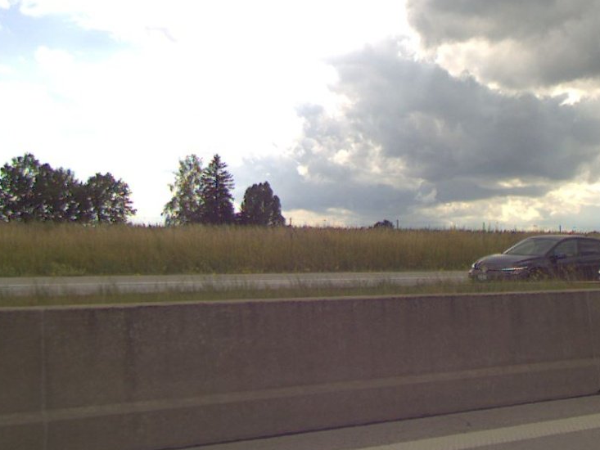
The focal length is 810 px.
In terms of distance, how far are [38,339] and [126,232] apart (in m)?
25.0

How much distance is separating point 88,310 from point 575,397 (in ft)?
13.6

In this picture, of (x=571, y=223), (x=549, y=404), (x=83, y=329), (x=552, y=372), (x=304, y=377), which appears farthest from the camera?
(x=571, y=223)

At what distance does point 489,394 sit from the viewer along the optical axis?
6725 mm

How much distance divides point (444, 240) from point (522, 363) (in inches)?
1141

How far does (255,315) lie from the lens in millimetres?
5774

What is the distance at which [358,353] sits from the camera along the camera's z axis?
6.22m

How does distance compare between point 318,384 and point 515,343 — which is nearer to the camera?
point 318,384

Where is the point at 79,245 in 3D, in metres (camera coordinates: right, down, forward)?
(-7.52, 0.66, 27.63)

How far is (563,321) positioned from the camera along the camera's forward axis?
24.1ft

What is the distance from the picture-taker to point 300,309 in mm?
5949

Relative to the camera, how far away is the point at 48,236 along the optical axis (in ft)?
93.6

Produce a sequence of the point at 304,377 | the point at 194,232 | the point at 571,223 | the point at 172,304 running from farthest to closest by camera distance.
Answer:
the point at 571,223, the point at 194,232, the point at 304,377, the point at 172,304

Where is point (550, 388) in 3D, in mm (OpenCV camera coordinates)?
(2201, 1379, 7051)

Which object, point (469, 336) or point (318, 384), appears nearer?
point (318, 384)

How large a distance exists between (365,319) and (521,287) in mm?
1757

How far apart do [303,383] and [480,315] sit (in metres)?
1.82

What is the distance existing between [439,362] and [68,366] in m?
3.00

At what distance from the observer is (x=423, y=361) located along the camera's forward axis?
6.46m

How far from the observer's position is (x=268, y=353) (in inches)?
228

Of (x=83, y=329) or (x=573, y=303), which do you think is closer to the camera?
(x=83, y=329)

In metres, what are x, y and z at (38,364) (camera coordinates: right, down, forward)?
(-1.61, 0.83, 4.99)

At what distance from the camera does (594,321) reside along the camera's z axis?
7.54m
